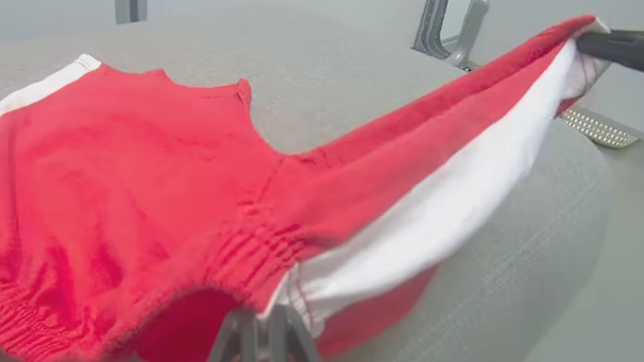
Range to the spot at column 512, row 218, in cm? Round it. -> 38 cm from the camera.
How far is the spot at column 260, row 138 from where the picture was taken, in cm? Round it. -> It's roughly 37 cm from the lens.
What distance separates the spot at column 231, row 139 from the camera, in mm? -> I'd estimate 358 mm.
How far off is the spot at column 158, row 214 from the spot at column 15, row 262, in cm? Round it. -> They're about 8 cm apart.
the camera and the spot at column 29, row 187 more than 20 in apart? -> No
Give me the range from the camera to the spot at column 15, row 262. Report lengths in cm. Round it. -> 20 cm, roughly.
